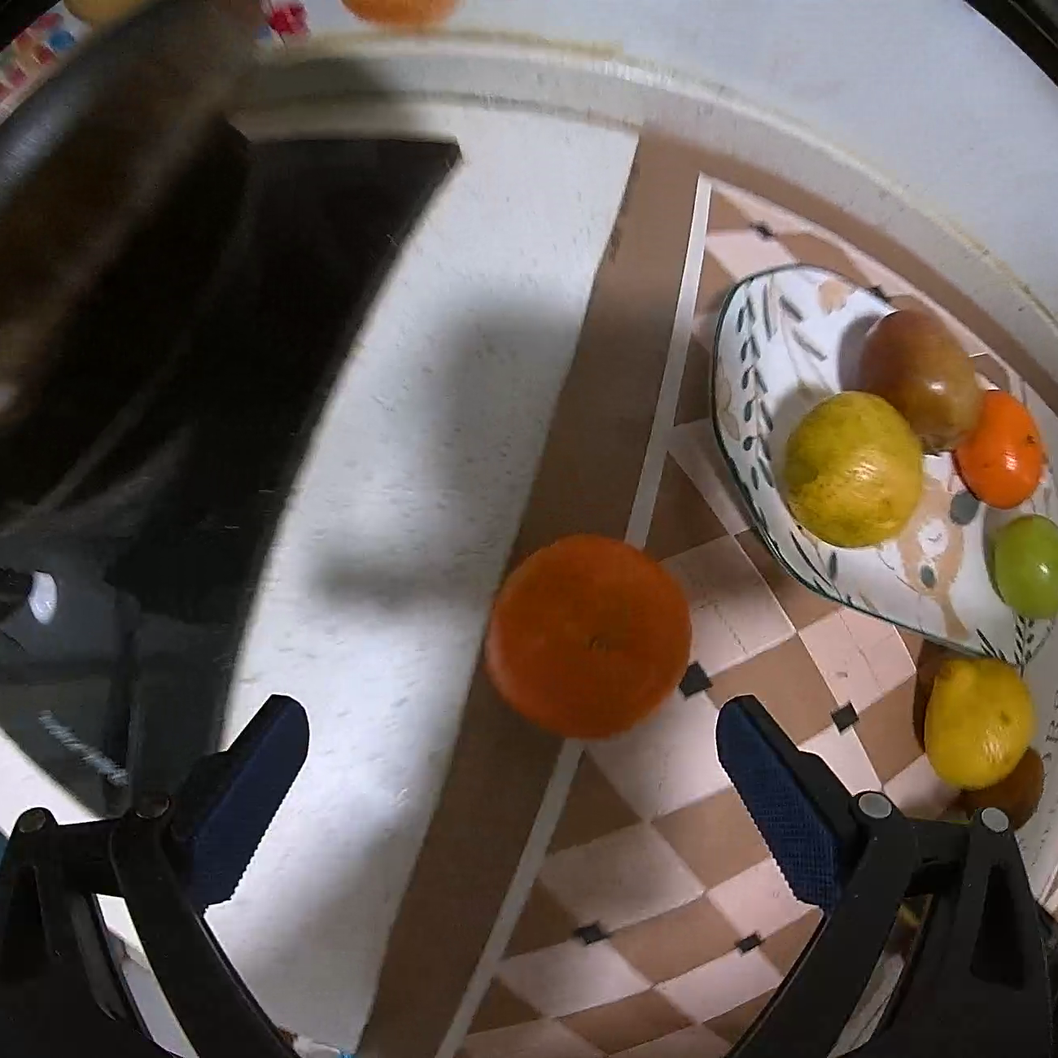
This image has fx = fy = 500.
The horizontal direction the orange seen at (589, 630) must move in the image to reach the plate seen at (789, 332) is right.
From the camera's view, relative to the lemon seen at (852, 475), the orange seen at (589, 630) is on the left.
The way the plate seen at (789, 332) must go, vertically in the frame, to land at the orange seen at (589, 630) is down.
